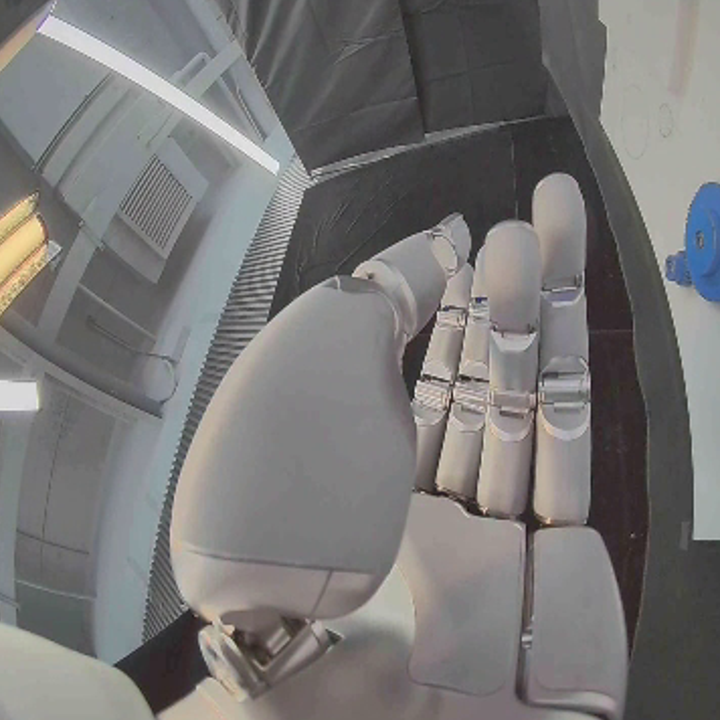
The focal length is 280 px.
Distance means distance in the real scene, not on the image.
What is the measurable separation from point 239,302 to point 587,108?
1.62 metres

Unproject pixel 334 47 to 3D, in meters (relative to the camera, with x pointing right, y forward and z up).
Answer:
(-0.128, 0.843, 1.036)

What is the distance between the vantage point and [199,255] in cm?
184.9

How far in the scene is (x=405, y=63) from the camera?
0.86m

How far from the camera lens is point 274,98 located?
3.433ft

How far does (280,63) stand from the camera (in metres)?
0.91

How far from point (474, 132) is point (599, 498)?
4.093ft

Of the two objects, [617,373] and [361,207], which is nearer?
[617,373]

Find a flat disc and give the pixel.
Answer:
[716,239]

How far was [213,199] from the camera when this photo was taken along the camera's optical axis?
192.6 cm

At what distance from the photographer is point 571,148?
0.76 metres

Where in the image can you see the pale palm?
[478,454]

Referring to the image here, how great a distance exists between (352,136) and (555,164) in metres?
0.95

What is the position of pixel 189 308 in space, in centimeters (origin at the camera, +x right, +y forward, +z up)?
(-124.0, 175.8, 27.8)

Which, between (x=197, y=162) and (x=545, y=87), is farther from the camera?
(x=197, y=162)

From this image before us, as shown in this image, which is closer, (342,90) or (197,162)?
(342,90)

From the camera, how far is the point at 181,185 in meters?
1.62

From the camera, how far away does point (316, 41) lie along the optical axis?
2.716ft

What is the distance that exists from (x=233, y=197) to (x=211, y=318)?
90.5cm
